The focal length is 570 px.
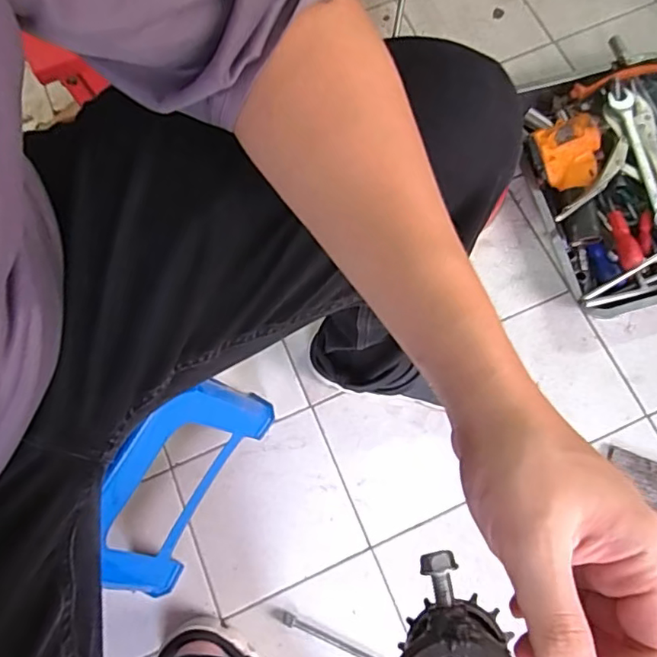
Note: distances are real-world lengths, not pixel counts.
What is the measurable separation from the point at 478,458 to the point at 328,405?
1.818 ft

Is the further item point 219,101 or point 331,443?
point 331,443

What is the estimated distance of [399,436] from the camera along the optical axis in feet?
2.411

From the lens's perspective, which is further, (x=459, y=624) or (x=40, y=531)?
(x=40, y=531)

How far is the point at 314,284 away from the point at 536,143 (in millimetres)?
540

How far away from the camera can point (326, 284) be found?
382 millimetres

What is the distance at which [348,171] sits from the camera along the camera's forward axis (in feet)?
0.832

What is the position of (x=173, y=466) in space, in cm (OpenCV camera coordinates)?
(-19.9, 18.2, 76.2)

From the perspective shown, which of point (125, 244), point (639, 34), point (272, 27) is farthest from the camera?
point (639, 34)

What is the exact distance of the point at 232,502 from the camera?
73.5cm

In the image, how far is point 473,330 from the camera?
0.744 feet

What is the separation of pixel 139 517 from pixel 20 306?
1.638 feet

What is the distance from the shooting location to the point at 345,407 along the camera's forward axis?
758mm

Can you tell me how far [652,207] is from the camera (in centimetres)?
71.4

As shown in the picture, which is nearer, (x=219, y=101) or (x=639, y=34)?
(x=219, y=101)

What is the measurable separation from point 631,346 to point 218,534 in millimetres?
600

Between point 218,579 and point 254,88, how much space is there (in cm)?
61.4

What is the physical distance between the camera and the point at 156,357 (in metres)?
0.399

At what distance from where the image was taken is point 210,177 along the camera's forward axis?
0.323m

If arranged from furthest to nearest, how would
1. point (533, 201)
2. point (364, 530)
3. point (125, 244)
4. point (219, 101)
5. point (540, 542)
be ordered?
point (533, 201)
point (364, 530)
point (125, 244)
point (219, 101)
point (540, 542)

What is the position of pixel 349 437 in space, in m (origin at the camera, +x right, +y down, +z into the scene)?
(0.030, 0.144, 0.744)

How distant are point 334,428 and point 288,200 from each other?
0.498 meters

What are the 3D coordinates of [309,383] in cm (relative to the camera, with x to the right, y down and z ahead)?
(-2.4, 7.6, 77.2)
